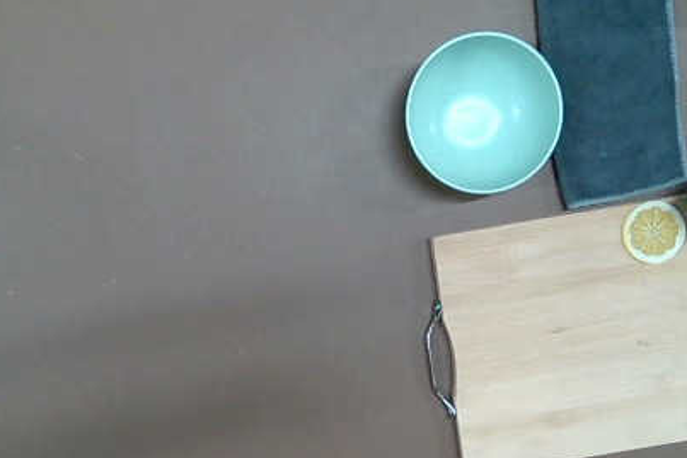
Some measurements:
Grasp planning: width of the blue bowl @ (484,99)? Round it. Reply in plain English.

Just about 13 cm.

